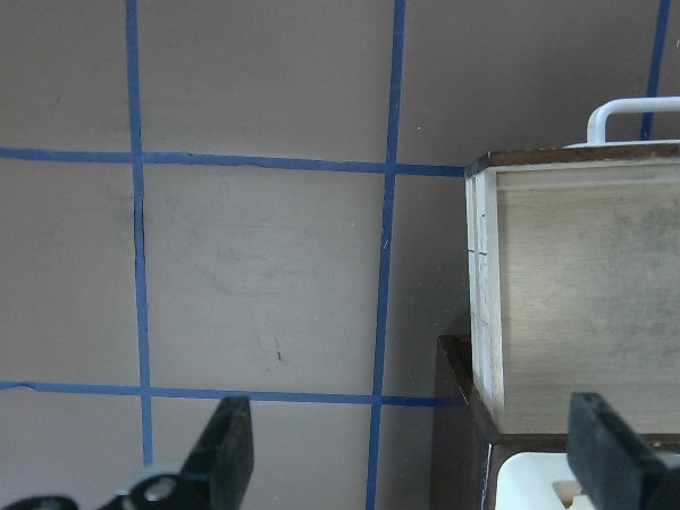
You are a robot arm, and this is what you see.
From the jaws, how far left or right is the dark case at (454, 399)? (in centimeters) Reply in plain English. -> The off-center distance of the dark case at (454, 399) from the gripper centerline is 5 cm right.
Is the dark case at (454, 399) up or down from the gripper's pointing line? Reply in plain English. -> In the gripper's own frame, the vertical direction toward the dark case at (454, 399) is down.
